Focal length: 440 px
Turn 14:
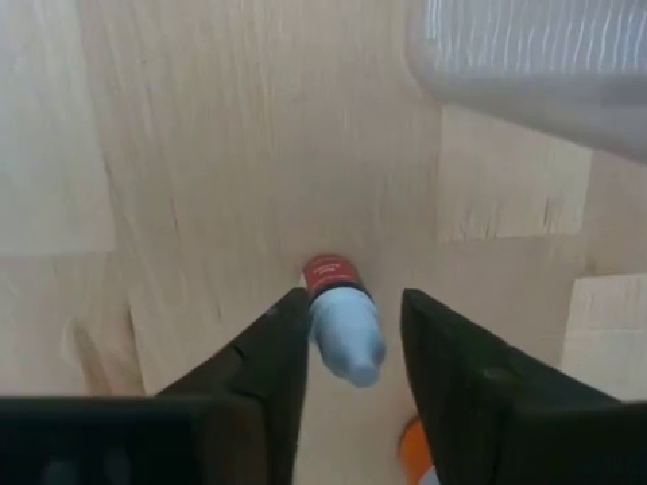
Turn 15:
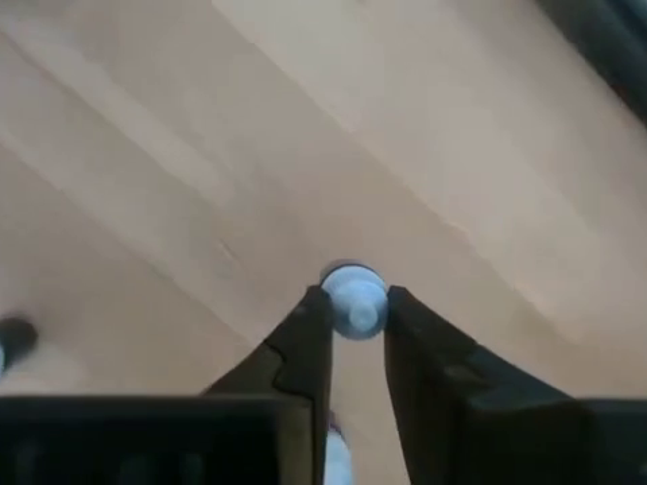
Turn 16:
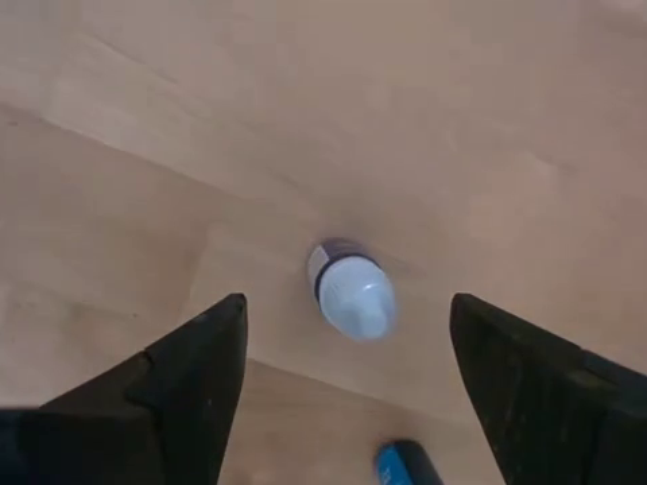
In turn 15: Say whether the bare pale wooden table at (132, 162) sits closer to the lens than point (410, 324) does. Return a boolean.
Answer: false
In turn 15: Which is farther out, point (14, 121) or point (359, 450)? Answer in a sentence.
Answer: Measured from the camera, the farther of point (14, 121) and point (359, 450) is point (359, 450).
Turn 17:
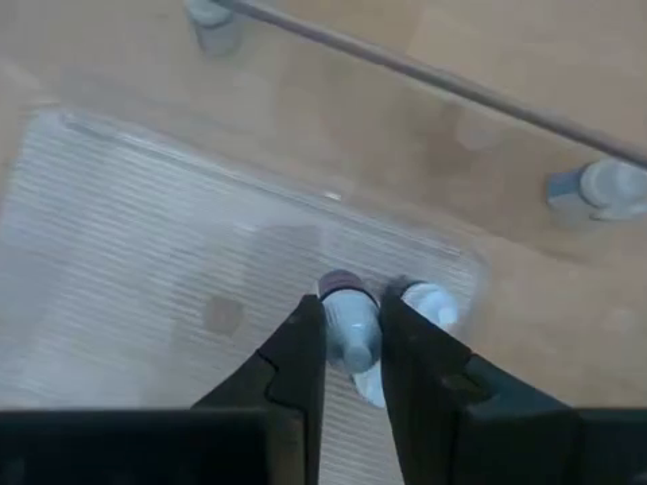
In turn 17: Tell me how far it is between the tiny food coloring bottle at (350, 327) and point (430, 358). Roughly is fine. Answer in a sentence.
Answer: The real-world distance between the tiny food coloring bottle at (350, 327) and point (430, 358) is approximately 0.03 m.
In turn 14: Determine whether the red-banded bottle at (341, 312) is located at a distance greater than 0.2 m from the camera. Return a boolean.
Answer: false
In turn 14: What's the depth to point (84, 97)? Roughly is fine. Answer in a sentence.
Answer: Along the camera's viewing axis, point (84, 97) is 0.11 m out.
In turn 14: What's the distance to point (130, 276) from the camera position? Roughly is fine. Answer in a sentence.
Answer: Point (130, 276) is at a depth of 0.13 m.
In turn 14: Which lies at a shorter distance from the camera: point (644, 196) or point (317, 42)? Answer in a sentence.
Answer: Comparing point (644, 196) and point (317, 42), the smaller distance from the camera belongs to point (317, 42).
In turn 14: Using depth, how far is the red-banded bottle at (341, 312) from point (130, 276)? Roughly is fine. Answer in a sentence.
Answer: The vector from the red-banded bottle at (341, 312) to point (130, 276) has a length of 0.07 m.
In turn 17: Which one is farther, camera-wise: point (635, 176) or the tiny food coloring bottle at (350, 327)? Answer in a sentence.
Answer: Comparing point (635, 176) with the tiny food coloring bottle at (350, 327), the object at greater depth is point (635, 176).
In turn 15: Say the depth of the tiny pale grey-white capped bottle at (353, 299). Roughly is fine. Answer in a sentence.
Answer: In camera coordinates, the tiny pale grey-white capped bottle at (353, 299) has a depth of 0.10 m.
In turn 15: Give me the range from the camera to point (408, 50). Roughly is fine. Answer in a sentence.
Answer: Seen from the camera, point (408, 50) lies at a depth of 0.18 m.
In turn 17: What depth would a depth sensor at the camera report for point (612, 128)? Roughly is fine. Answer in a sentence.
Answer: The camera sees point (612, 128) at a depth of 0.20 m.
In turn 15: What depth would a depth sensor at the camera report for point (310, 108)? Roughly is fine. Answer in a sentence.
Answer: The depth of point (310, 108) is 0.18 m.
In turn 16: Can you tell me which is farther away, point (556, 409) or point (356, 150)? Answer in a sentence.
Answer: For point (556, 409) versus point (356, 150), the deeper object is point (356, 150).
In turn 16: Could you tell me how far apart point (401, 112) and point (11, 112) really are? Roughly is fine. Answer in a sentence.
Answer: The actual distance between point (401, 112) and point (11, 112) is close to 0.11 m.
